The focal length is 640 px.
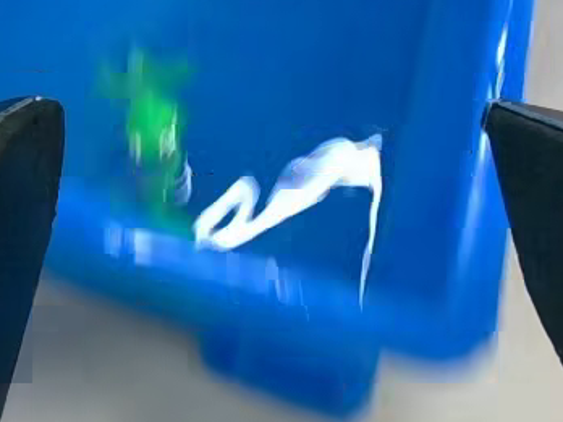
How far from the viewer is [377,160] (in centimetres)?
19.6

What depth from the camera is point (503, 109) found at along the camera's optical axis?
97 millimetres

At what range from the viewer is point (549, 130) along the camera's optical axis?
84 millimetres

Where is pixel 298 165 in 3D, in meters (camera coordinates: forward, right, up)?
(0.192, 0.005, 0.014)

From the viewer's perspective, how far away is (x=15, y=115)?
7.7 centimetres

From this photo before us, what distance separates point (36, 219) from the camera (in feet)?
0.28

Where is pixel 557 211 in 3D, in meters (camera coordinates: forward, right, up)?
(0.084, 0.036, 0.000)

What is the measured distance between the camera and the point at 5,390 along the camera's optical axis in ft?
0.24

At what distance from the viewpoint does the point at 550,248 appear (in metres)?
0.09

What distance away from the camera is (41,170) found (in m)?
0.09

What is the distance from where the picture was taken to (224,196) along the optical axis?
18.5 cm
